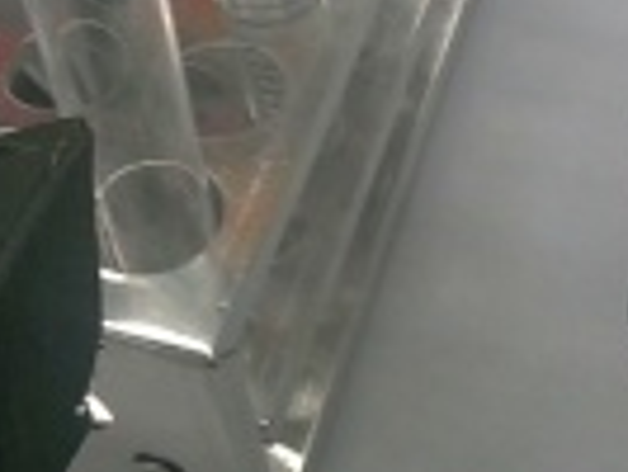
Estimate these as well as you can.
Q: how far behind the spot at pixel (134, 7), depth-wise, is the spot at pixel (517, 21), in mm? No need to be exact.
A: 150 mm
Q: What's the depth to the spot at pixel (125, 82), in mm? No need to be exact.
A: 101 mm
Q: What distance is the spot at pixel (498, 224) from the camera at, in mm? No need to be exact.
A: 217 mm
Q: Please tell me the depth of the spot at pixel (11, 460) as seen from the camera. Measure in mm. No need to be exact.
A: 75 mm
Q: If you measured straight from the spot at pixel (125, 82) to the spot at pixel (318, 125) with a ruler, what would you get, in mm? No need to be exact.
A: 45 mm
Q: What is the distance between the spot at pixel (498, 224) and the spot at pixel (517, 21), measured point to point, in mm? No need to be exact.
A: 66 mm
